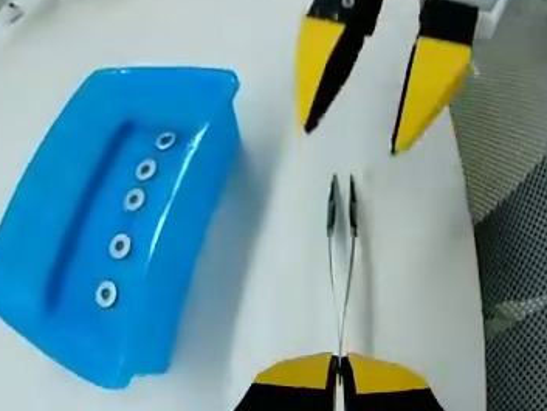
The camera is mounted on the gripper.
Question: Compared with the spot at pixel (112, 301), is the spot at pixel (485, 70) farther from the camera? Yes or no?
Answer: Yes

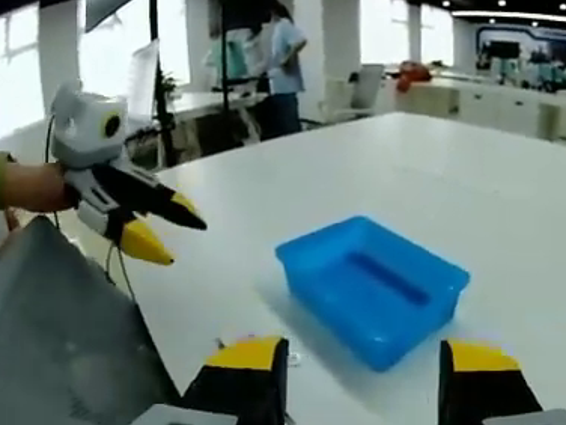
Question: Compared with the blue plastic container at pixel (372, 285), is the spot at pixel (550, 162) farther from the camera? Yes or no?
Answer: Yes

